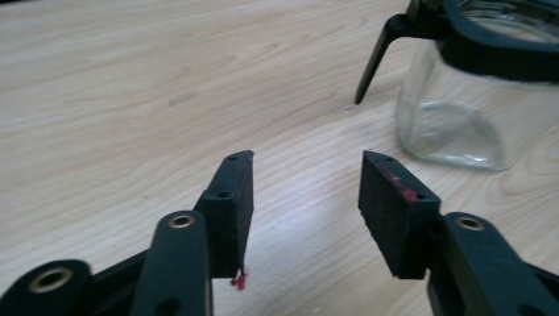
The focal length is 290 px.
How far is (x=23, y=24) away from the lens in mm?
303

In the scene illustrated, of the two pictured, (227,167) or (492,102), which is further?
(492,102)

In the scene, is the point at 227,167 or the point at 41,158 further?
the point at 41,158

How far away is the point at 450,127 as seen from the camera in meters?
0.176

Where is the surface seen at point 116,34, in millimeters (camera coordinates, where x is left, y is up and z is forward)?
(168, 128, 293)

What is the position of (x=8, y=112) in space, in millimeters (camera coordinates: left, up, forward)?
(202, 34, 212)

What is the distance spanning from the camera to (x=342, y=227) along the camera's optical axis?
0.155m

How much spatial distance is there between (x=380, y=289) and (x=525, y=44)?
12.6 cm

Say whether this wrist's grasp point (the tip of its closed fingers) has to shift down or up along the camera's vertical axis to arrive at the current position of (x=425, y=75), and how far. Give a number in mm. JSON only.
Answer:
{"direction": "up", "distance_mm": 54}

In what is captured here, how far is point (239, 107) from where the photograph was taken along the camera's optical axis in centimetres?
21.9

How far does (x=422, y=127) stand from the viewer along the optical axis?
17.4cm

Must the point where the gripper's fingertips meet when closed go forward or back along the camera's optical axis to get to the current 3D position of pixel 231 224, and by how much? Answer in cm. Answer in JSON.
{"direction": "back", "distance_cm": 3.9}

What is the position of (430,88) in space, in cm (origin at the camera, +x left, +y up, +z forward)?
(-8.5, 3.9, 16.1)

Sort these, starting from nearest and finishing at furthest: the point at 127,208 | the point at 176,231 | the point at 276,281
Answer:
the point at 176,231 → the point at 276,281 → the point at 127,208

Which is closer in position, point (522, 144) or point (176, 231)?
point (176, 231)

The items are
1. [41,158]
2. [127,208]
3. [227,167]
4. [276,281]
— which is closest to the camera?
[227,167]

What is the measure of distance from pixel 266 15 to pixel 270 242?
0.276 m

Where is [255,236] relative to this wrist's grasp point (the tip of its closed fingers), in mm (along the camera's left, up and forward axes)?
(23, -34, 38)

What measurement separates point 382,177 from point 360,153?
10.7 cm

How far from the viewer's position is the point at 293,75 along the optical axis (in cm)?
24.9

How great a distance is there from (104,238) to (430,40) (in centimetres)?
20.2

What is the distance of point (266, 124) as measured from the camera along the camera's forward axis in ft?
0.681

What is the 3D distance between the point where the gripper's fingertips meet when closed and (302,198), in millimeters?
56

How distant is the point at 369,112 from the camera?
0.218m

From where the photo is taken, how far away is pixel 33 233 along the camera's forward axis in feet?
0.492

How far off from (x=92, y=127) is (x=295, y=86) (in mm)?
156
